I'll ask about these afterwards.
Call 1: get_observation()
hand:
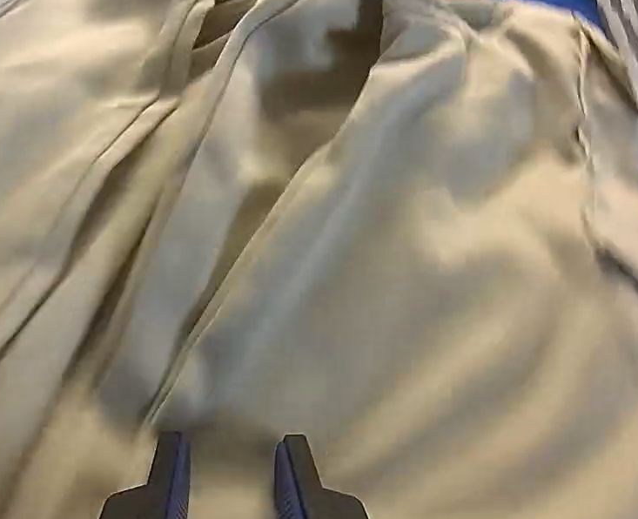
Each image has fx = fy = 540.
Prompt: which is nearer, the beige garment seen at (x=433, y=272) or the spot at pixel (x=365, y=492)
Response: the spot at pixel (x=365, y=492)

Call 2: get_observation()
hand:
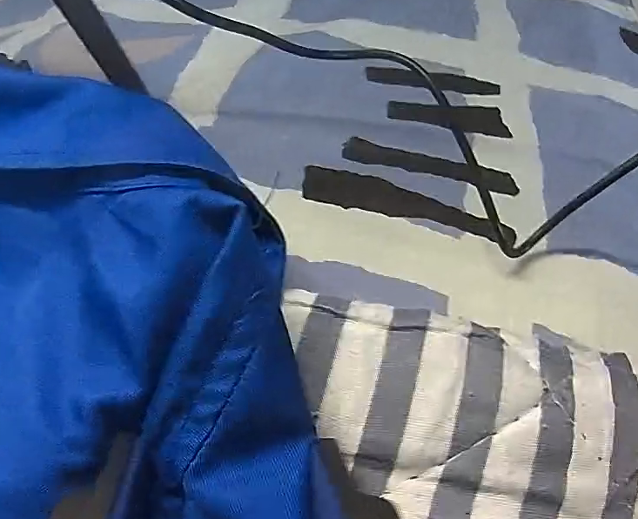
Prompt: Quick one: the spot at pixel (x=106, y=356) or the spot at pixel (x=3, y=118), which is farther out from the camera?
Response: the spot at pixel (x=3, y=118)

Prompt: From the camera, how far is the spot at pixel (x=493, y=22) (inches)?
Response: about 12.0 in

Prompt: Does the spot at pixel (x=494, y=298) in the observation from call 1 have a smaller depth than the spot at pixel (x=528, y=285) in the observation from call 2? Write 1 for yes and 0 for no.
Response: 1

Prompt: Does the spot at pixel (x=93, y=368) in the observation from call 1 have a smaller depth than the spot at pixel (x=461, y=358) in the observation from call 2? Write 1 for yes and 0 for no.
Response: 1

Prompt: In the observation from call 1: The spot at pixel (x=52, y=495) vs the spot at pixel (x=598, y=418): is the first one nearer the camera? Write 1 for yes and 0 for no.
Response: 1

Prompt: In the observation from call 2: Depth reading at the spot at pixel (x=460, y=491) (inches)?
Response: about 4.9 in

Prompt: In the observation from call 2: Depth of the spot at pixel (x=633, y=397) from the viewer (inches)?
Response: about 5.3 in

